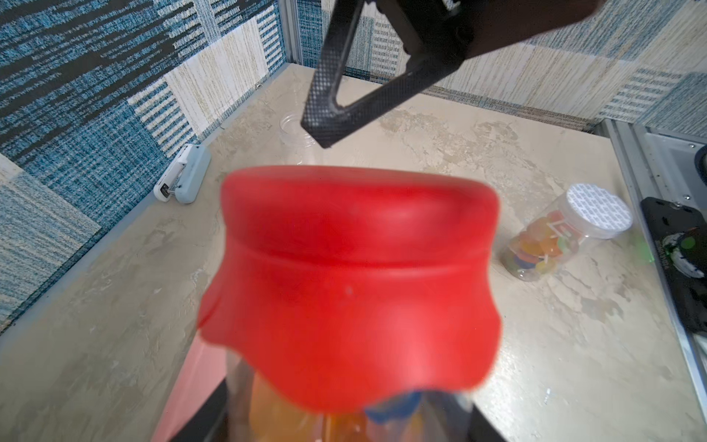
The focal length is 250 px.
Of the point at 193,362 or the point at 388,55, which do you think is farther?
the point at 388,55

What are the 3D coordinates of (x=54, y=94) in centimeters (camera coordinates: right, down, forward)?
(-33.0, -12.9, 28.3)

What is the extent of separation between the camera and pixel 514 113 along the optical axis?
554mm

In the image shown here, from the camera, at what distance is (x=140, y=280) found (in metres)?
0.314

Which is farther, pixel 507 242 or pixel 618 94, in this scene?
pixel 618 94

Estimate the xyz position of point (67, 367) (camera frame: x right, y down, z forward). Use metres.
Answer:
(-0.291, 0.153, 0.262)

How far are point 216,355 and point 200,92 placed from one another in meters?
0.420

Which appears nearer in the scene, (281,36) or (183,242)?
(183,242)

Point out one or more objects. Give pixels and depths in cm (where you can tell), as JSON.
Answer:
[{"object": "stapler", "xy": [183, 178], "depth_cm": 37.3}, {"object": "jar", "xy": [322, 420]}, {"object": "white cap", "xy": [598, 210], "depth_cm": 23.2}]

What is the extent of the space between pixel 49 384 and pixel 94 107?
0.994ft

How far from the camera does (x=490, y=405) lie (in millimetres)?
246

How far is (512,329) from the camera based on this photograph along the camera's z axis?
284mm

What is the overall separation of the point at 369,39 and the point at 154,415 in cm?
68.2

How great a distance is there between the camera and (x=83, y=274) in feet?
1.043

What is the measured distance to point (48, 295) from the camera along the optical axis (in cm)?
31.5

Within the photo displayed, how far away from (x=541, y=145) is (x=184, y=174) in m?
0.615

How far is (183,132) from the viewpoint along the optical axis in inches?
17.73

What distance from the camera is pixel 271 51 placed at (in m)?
0.598
